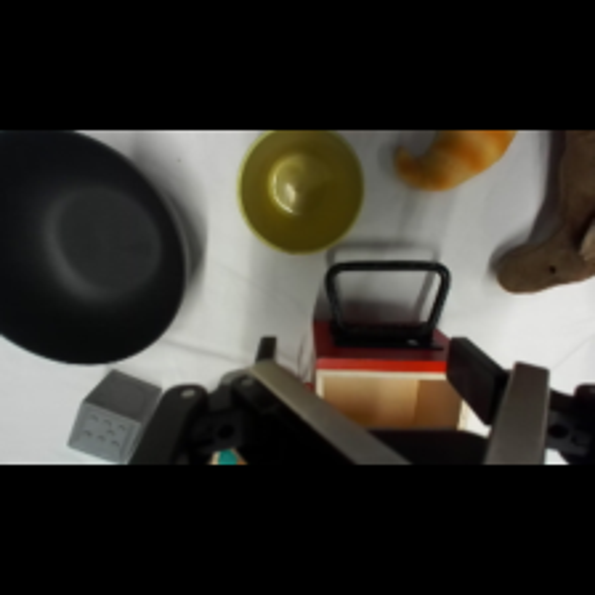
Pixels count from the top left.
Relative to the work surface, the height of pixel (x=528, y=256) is 0.9 in.
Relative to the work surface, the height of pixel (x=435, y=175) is 0.7 in.
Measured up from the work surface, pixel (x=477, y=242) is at 0.0 in.
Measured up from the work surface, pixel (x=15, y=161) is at 1.3 in.
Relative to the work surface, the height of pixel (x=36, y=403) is 0.0 in.
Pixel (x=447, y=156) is 0.9 in above the work surface.
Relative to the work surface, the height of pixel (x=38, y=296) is 0.9 in.
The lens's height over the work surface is 11.6 in.
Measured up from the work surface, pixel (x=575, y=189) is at 1.3 in.
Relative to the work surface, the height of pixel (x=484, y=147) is 1.1 in.
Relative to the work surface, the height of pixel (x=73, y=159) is 0.8 in.
